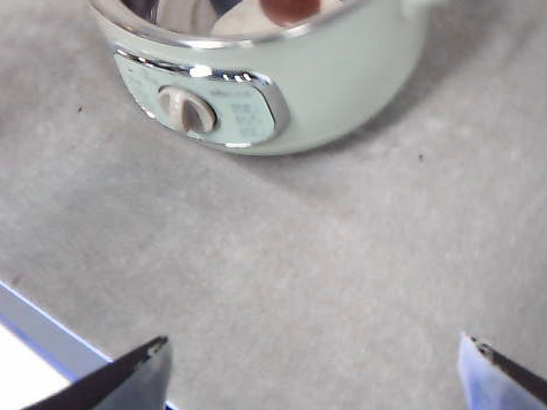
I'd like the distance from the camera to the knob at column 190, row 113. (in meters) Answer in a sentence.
From the lens, the knob at column 190, row 113 is about 0.337m away.
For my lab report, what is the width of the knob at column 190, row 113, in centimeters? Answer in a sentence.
The knob at column 190, row 113 is approximately 3.9cm in width.
